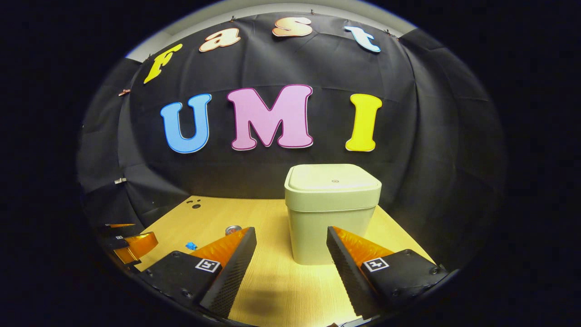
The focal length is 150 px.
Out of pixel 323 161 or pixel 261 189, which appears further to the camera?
pixel 261 189

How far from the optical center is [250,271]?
0.991ft

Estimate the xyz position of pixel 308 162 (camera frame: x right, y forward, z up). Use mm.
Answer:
(82, 649, 30)

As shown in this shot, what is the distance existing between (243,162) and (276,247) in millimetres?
437

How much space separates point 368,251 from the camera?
8.2 cm

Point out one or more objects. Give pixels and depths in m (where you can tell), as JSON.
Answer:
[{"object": "bin", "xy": [330, 213], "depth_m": 0.248}, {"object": "desk", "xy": [272, 290]}]

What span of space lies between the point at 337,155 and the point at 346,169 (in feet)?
0.965

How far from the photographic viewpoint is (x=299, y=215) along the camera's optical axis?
0.262 m

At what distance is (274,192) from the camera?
736 mm

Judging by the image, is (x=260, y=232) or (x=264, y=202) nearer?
(x=260, y=232)

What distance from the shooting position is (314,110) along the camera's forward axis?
0.544 meters

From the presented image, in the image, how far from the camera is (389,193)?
734 mm

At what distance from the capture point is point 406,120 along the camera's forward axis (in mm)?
542

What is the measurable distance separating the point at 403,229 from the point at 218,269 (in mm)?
603

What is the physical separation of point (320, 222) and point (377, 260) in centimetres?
20.3

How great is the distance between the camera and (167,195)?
2.372ft

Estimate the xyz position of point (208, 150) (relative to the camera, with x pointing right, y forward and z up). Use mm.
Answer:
(-391, 618, 96)

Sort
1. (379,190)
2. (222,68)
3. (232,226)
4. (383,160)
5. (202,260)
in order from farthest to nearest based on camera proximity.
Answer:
(383,160) > (222,68) > (232,226) > (379,190) > (202,260)
